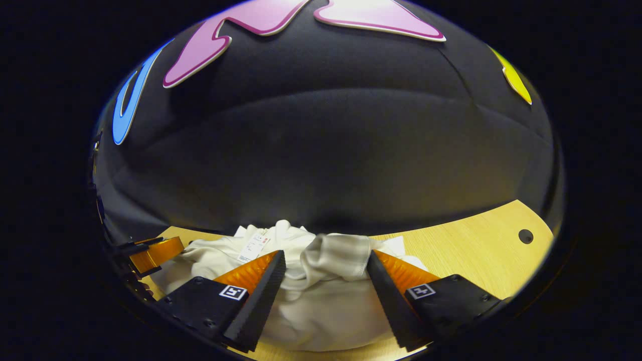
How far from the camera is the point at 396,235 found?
242 mm

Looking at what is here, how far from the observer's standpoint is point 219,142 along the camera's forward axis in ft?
0.54

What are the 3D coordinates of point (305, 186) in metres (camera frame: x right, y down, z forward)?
(-0.021, 0.003, 0.205)

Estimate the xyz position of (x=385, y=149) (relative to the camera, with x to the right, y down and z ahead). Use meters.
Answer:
(0.069, -0.044, 0.161)

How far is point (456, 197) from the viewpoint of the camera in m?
0.20

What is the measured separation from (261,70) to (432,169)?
0.23m

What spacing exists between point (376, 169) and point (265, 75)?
167 mm

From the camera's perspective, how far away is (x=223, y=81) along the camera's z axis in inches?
4.40

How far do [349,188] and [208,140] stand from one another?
0.20 m

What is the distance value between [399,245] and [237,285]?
0.727ft

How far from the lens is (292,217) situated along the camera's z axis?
0.25m

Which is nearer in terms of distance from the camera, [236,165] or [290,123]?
[290,123]

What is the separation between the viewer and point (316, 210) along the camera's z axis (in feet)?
0.78

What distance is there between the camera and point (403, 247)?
206mm

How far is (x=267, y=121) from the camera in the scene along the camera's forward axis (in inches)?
5.78

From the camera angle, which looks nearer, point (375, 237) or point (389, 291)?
point (389, 291)

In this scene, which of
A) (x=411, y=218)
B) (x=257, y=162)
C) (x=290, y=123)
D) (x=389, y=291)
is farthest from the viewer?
(x=411, y=218)

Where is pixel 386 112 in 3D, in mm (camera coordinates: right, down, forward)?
(63, -81, 134)

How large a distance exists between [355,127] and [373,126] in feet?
0.06

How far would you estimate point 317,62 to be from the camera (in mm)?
106

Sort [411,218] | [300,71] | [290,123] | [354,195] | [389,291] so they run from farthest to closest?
[411,218], [354,195], [290,123], [300,71], [389,291]

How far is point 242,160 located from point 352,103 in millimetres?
147

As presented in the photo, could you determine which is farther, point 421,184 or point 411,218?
point 411,218
